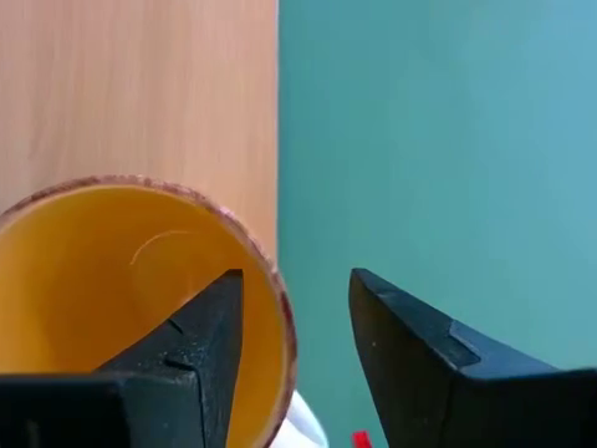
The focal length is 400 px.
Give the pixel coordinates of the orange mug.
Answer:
[108,299]

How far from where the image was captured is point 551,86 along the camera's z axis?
377 mm

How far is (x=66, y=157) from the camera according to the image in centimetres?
18.7

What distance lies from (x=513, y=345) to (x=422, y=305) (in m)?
0.344

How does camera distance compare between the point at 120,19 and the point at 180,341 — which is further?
the point at 120,19

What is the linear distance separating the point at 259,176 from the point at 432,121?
0.733 feet

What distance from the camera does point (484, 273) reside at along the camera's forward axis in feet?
1.218

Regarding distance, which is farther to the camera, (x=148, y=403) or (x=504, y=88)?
(x=504, y=88)

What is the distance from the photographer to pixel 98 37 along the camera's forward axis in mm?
188

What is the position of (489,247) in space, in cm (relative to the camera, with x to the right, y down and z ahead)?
(16.9, 2.1, 37.2)

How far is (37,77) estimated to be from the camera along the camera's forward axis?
0.184 m

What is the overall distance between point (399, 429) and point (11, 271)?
104 mm

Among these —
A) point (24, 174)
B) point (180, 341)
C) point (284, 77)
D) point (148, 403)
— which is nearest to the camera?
point (148, 403)

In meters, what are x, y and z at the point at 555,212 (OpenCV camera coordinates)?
(0.229, -0.010, 0.378)

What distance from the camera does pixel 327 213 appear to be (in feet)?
1.175

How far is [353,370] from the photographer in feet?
1.181

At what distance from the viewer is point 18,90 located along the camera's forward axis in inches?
7.21

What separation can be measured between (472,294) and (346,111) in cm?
19.7
